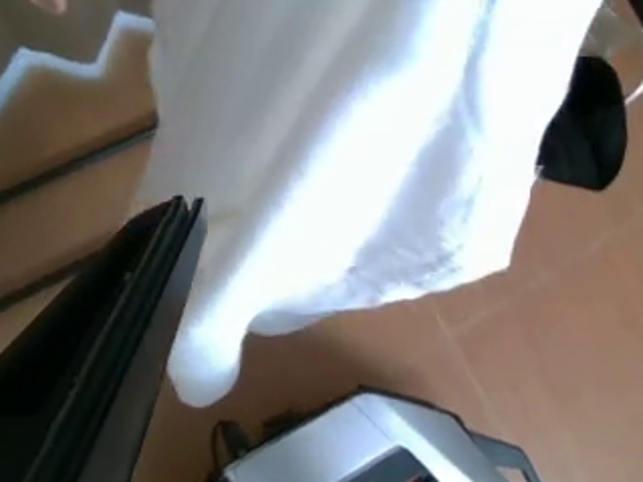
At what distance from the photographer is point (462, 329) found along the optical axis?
127.2 centimetres

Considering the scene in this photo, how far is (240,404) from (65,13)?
69.6cm

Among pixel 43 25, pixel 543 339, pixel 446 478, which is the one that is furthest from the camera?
pixel 543 339

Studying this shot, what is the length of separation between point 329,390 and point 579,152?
60.1 cm

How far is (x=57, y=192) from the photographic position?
3.971 feet

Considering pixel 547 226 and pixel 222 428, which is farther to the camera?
pixel 547 226

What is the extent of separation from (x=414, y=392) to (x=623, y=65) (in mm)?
692

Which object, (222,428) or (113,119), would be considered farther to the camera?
(113,119)

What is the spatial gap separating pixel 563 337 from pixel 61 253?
0.959 m

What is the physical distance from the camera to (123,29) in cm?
129.2

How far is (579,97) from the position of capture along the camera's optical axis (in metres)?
1.048

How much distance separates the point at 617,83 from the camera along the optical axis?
1.019m

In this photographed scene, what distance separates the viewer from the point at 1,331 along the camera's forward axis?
1.151 metres

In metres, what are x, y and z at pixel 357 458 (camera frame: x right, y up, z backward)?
(0.054, -0.314, -0.953)

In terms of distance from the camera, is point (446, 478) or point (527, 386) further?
point (527, 386)

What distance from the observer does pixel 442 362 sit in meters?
1.250

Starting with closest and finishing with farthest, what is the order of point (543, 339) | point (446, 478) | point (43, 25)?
point (446, 478)
point (43, 25)
point (543, 339)

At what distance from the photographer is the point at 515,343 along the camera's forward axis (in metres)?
1.284

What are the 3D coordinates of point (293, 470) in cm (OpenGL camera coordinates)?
(-3.7, -32.5, -94.3)

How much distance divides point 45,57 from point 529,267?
100.3cm

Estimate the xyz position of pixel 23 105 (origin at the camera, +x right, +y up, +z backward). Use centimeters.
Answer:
(-52.3, 24.0, -123.4)

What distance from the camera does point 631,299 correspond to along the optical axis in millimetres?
1350

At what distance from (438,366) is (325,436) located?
1.204ft
